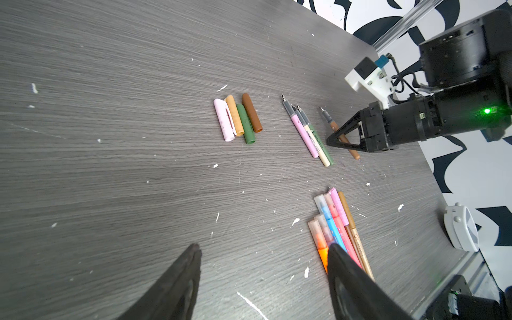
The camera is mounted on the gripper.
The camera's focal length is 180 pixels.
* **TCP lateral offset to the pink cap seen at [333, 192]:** 0.121 m right
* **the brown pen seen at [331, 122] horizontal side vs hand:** Right
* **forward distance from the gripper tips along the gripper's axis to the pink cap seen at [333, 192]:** 0.176 m
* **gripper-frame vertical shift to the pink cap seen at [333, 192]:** 0.101 m down
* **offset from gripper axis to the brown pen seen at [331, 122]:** 0.147 m right; 0.026 m down
